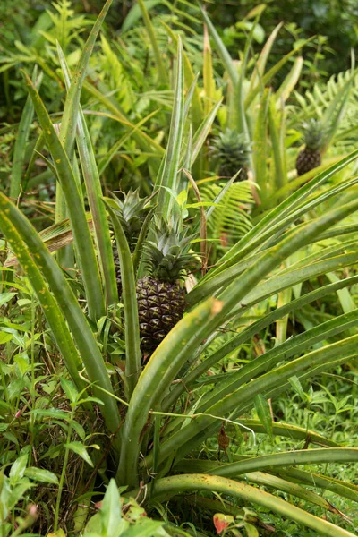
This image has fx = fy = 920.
Q1. I'm wondering whether the pineapple crown @ 169,254 is less wide than 20 centimetres. (Y/N)
A1. Y.

Q2. Estimate how far the ripe pineapple @ 163,285 lies from the pineapple crown @ 169,254 in the physical scene.
A2. 6 centimetres.

Q3. What's the end-to-end length of the ripe pineapple @ 163,285?
A3. 25 centimetres.

Q4. Width of the ripe pineapple @ 163,285 greater than 6 centimetres? (Y/N)
A4. Y.

Q5. The plant stem @ 63,473 — depth?
A5. 160 centimetres.

